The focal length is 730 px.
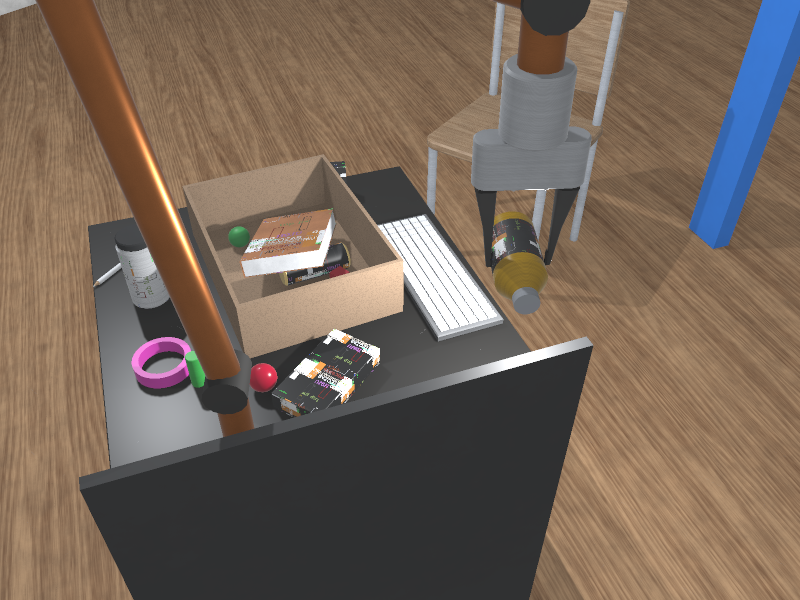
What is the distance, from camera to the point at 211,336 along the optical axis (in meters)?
0.890

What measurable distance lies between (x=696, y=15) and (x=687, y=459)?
333.8cm

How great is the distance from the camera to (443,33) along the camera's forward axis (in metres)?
4.100

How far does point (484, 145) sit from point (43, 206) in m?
2.522

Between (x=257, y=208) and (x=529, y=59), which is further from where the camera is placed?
(x=257, y=208)

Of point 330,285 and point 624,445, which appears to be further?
point 624,445

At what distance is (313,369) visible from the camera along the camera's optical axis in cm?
119.9

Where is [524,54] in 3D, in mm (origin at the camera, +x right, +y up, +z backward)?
(117, 231, -688)

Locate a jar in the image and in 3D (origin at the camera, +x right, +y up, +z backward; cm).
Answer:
(139,269), at (-46.1, 5.4, -129.5)

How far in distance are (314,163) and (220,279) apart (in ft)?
1.275

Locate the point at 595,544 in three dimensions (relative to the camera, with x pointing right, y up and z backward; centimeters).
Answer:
(46.7, -58.4, -174.5)

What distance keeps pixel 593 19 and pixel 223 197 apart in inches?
51.54

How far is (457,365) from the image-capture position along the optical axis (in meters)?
1.258

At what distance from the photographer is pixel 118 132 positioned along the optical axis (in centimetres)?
70.2

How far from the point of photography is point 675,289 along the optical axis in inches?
96.47

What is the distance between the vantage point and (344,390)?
1.173 meters

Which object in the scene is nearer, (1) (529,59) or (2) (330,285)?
(1) (529,59)

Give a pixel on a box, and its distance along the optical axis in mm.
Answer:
(326, 375), 1189 mm

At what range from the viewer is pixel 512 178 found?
771mm
